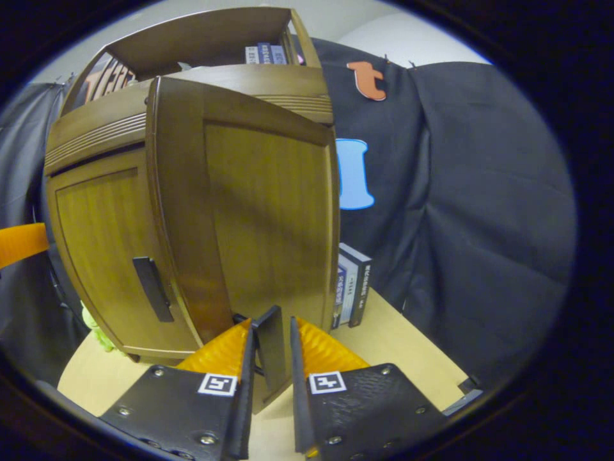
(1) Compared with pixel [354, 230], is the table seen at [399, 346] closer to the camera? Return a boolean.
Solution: True
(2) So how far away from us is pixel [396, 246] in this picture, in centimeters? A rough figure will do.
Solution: 61
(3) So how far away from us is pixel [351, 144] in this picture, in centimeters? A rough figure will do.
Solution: 53
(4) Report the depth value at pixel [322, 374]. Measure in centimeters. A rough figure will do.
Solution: 6
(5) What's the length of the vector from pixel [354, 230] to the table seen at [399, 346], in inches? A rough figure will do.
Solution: 16
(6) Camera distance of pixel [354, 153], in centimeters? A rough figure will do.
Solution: 53
